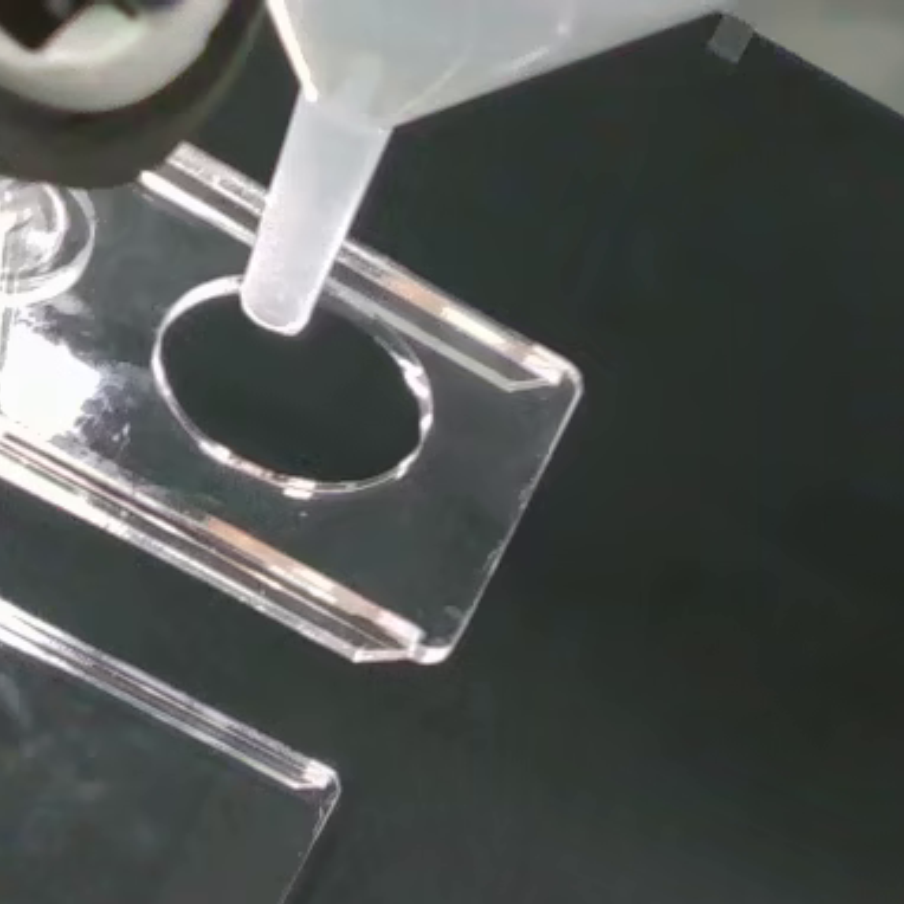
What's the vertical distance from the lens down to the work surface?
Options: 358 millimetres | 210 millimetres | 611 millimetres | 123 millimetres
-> 358 millimetres
